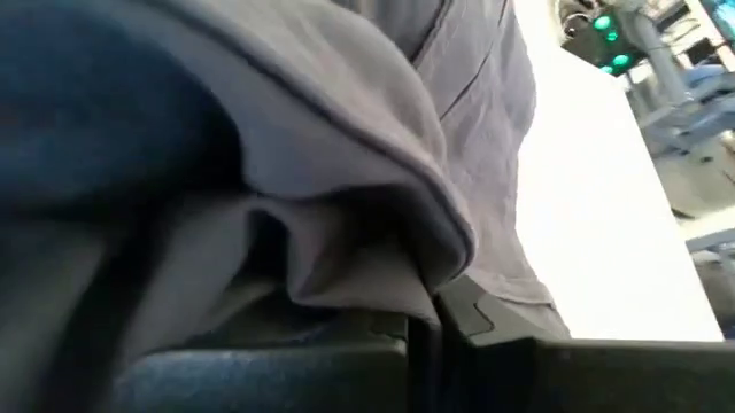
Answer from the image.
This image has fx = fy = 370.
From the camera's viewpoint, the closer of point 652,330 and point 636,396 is point 636,396.
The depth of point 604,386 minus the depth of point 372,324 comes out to -1.1 inches.
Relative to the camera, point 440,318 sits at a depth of 2.8 inches.
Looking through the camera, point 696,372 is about 1.4 inches away.
